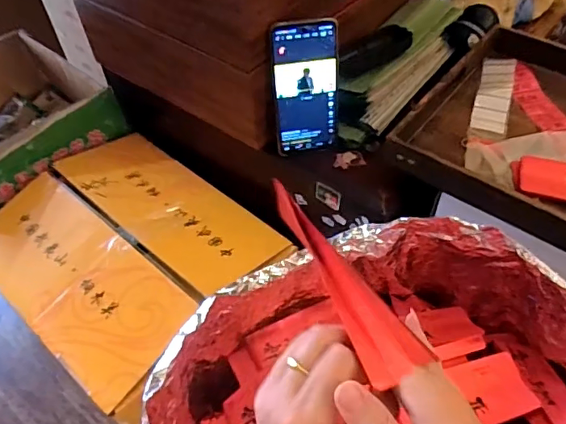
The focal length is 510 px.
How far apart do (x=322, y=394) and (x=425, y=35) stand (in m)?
0.610

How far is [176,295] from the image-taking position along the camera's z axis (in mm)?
613

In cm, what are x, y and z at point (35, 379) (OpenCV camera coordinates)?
(-43.1, 29.3, 91.5)

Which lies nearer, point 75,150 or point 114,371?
point 114,371

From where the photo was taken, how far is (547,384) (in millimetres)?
452

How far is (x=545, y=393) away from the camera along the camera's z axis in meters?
0.437

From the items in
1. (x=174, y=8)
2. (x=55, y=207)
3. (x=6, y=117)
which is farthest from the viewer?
(x=6, y=117)

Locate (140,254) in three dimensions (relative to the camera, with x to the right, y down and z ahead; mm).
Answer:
(-181, 54, 656)

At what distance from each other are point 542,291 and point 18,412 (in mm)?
847

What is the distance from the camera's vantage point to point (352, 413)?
0.252 metres

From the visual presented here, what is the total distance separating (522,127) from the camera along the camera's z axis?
0.609m

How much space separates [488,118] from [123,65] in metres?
0.532

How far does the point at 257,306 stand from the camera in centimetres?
49.9

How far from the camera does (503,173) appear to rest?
55.3cm

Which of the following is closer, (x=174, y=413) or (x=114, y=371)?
(x=174, y=413)

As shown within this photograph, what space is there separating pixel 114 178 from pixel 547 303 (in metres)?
0.606

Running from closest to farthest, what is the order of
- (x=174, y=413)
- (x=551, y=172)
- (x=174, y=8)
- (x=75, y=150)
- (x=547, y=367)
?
(x=174, y=413) < (x=547, y=367) < (x=551, y=172) < (x=174, y=8) < (x=75, y=150)

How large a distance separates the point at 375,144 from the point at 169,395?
401 mm

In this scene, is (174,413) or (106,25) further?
(106,25)

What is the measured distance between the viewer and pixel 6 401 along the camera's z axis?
0.900m

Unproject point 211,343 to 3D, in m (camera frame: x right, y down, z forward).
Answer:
(-0.067, 0.123, 0.479)

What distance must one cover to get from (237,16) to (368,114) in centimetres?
21.8

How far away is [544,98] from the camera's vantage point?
641 mm
